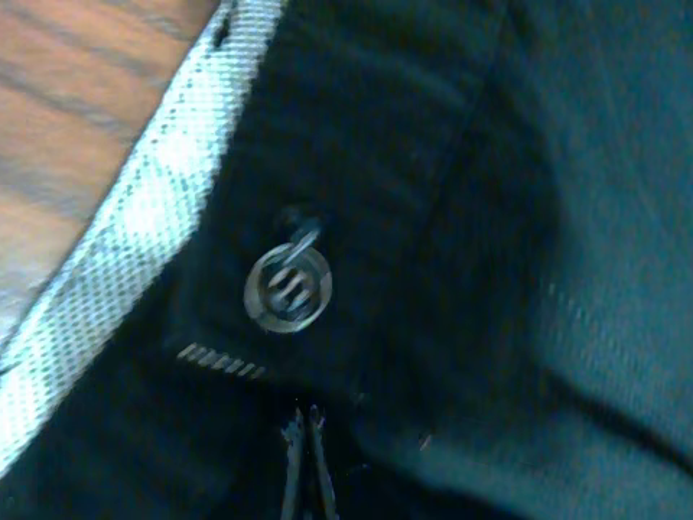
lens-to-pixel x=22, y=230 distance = 82mm
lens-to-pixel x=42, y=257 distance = 82mm
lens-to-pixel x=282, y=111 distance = 92mm
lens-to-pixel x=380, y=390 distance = 101mm
